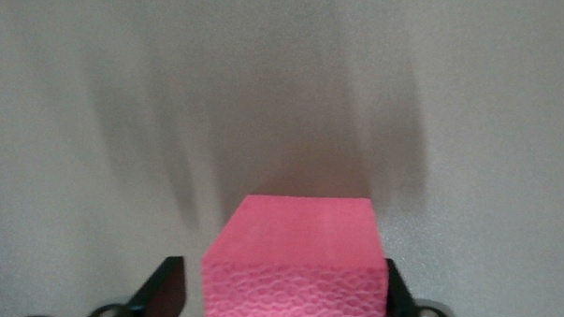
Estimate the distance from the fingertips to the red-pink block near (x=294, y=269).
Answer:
2 inches in a straight line.
